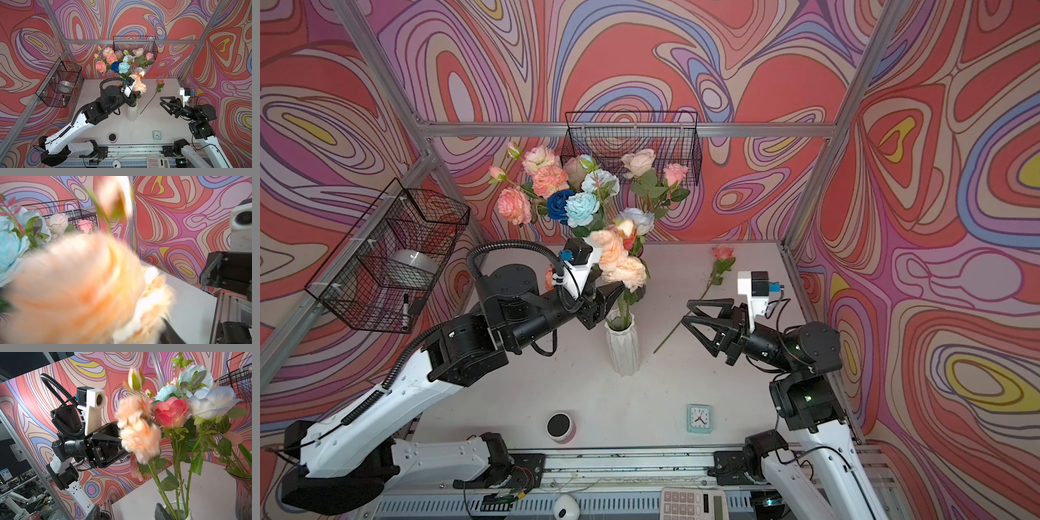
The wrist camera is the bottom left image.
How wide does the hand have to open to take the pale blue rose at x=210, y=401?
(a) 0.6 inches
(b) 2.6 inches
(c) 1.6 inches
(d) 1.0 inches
c
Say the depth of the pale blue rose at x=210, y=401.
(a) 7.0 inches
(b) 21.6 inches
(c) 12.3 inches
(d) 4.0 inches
a
